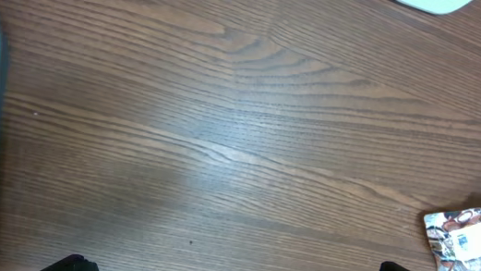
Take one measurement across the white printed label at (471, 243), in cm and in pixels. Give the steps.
Real size ≈ 4.2 cm
Endpoints: (467, 227), (475, 258)
Apparent size = √((475 - 467)² + (258 - 227)²) = 32 px
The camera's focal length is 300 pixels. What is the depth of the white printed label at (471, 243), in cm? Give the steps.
Distance from the camera = focal length × real size / apparent size = 300 × 4.2 / 32 = 39.4 cm
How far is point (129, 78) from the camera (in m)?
0.299
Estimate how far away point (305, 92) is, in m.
0.344
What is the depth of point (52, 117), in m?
0.286
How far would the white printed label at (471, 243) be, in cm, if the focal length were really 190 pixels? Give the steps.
Distance from the camera = focal length × real size / apparent size = 190 × 4.2 / 32 = 24.9 cm
